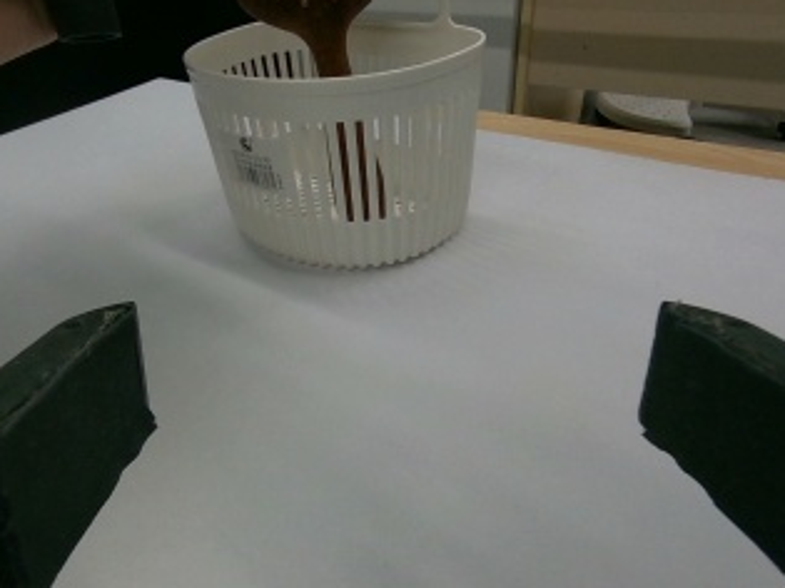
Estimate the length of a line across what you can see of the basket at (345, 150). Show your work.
Real size ≈ 13.4 cm
Edges: (212, 153), (473, 132)
Apparent size = √((473 − 212)² + (153 − 132)²) = 262 px
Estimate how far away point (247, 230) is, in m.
0.31
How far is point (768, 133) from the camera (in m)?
1.70
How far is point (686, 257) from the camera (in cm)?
27.1
